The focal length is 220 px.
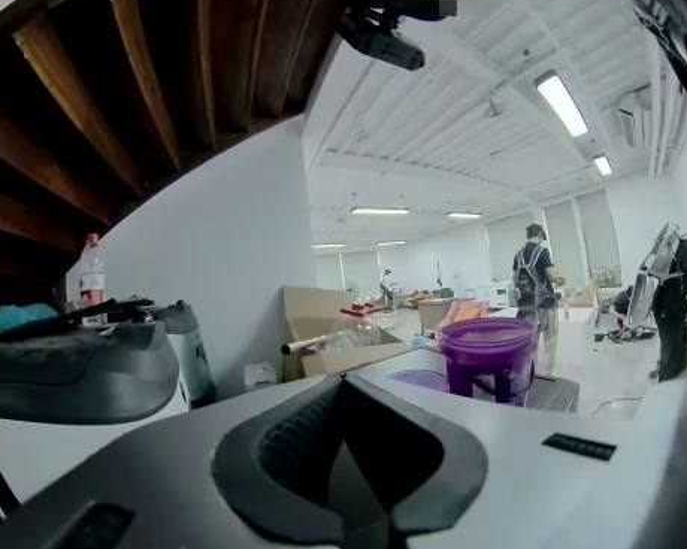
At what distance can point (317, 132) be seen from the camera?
1682 mm

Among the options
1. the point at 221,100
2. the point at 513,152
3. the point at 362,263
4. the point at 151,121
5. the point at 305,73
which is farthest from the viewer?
the point at 362,263

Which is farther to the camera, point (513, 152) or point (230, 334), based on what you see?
point (513, 152)

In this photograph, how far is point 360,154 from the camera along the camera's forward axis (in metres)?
2.561

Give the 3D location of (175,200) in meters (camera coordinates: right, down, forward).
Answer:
(-1.070, -0.463, 1.198)

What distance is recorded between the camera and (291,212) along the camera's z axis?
5.246 feet

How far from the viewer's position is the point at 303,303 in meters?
1.491

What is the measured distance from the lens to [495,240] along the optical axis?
480.3 cm

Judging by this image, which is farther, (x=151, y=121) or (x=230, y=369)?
(x=230, y=369)

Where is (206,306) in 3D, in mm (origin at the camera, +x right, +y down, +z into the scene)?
(-867, 210, 1304)

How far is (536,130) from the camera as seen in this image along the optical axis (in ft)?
6.427

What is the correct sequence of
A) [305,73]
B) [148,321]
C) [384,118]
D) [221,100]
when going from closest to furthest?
[148,321] < [221,100] < [305,73] < [384,118]

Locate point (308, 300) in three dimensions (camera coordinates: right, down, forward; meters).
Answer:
(-0.239, 0.179, 1.519)

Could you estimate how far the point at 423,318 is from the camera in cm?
480.8

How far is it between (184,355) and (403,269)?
16.215ft

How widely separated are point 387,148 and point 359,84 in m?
1.377

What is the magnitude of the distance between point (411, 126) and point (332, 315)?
207.2 centimetres

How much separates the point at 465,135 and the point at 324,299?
8.103ft

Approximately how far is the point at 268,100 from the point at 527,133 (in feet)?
9.772

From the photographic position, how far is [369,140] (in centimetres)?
228.9

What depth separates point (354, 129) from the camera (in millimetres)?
2037

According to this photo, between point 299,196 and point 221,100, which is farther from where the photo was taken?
point 299,196

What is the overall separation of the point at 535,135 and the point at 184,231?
12.617 ft
